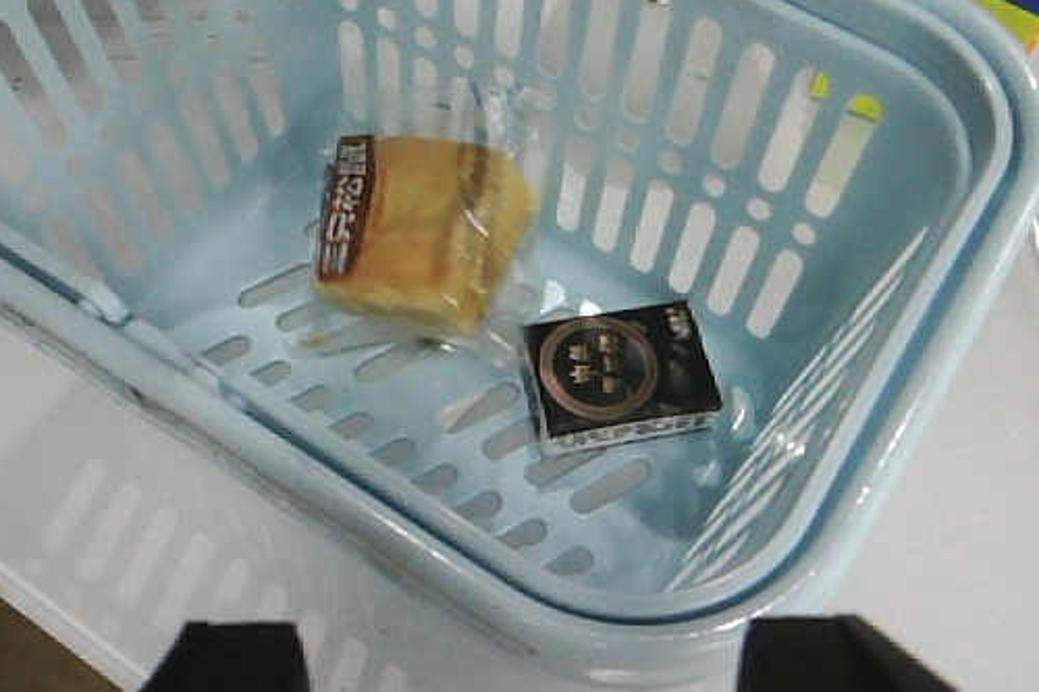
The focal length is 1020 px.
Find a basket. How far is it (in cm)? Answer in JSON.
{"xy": [786, 146], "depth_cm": 35.2}
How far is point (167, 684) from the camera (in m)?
0.102
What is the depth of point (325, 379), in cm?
43.9
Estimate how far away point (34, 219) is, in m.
0.367
